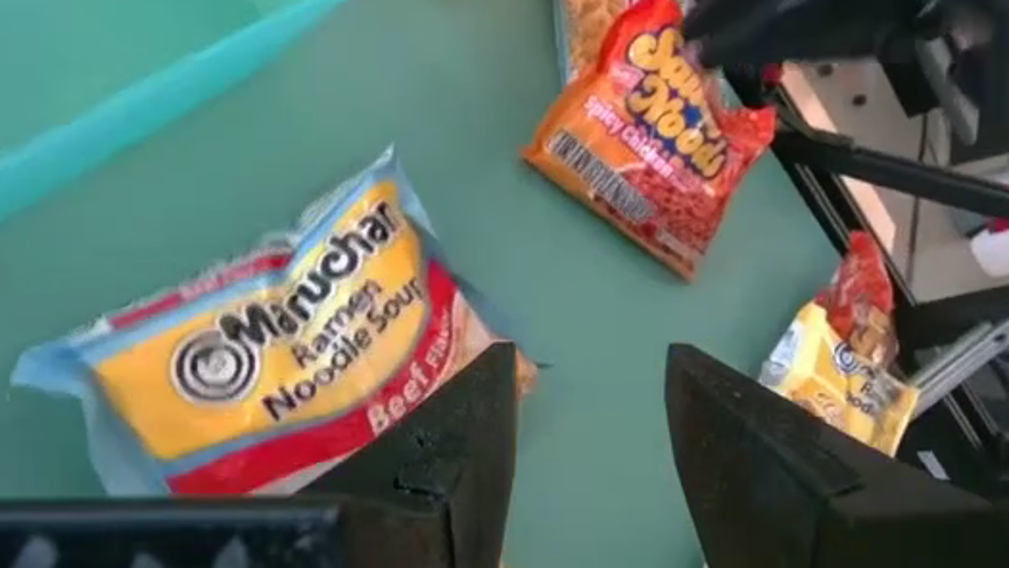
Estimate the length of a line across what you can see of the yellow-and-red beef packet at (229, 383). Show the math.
Physical size ≈ 12.4 cm
Edges: (92, 460), (446, 263)
Size in the image = √((446 - 92)² + (460 - 263)²) = 405 px
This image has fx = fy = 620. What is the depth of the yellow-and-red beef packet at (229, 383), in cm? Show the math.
Distance = focal length · physical size / size in the image = 620 · 12.4 / 405 = 19.0 cm
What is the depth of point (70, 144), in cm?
15.8
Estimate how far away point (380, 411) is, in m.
0.201
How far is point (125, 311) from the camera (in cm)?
17.1
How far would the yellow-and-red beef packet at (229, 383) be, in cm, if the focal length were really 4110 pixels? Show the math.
Distance = focal length · physical size / size in the image = 4110 · 12.4 / 405 = 125.8 cm
